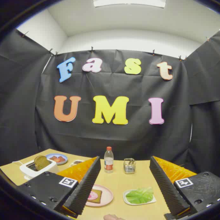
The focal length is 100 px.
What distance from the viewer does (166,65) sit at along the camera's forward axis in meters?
1.014

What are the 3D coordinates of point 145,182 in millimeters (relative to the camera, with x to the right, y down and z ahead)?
(184, 505, 440)

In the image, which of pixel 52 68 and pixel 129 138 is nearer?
pixel 129 138

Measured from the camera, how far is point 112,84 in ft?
3.474

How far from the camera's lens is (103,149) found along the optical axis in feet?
3.201

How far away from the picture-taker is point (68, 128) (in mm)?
1025

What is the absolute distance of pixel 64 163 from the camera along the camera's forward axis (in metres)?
0.650

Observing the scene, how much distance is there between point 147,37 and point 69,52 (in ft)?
4.027

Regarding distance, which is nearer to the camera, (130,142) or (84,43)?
(130,142)

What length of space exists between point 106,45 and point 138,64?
0.583 m

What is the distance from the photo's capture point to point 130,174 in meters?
0.569

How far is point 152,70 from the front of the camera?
3.386ft

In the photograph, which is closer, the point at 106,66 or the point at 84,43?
the point at 106,66

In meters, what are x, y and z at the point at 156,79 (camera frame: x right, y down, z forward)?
(0.496, -0.392, 1.007)

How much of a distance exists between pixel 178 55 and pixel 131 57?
726 mm

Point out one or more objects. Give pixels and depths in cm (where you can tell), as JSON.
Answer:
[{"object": "leafy greens", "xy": [140, 195]}, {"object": "white toaster", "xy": [32, 169]}, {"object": "pink plate", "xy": [108, 195]}, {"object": "white tray", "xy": [126, 199]}, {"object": "red cap", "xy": [109, 148], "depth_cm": 61.0}, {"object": "small metal holder", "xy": [129, 165], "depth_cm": 58.6}]

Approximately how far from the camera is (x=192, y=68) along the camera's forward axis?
0.817 m

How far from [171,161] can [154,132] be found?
0.463 meters
